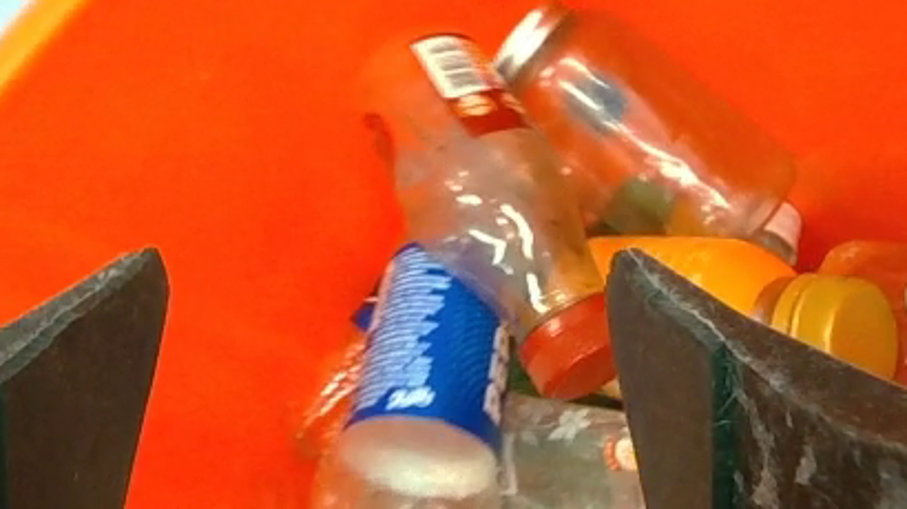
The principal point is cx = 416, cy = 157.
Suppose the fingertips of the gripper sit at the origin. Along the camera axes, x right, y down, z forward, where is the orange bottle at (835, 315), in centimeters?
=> [13.2, 2.8, 11.0]
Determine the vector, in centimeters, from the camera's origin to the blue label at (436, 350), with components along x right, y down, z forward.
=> [0.7, 6.6, 29.7]
